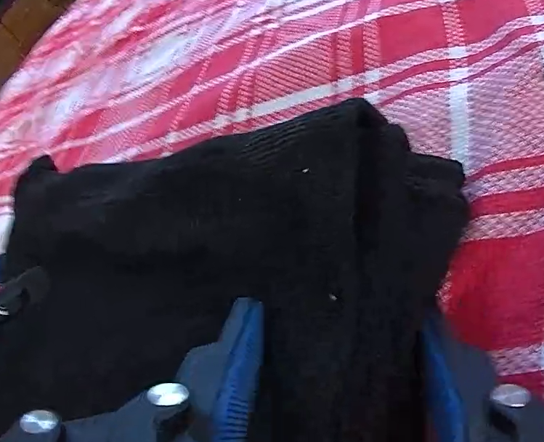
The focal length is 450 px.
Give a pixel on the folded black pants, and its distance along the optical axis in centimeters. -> (221, 243), 13.9 cm
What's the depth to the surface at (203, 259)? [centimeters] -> It's about 14.3 cm away.
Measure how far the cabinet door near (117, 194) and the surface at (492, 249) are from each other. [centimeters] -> I can't spot any cabinet door.
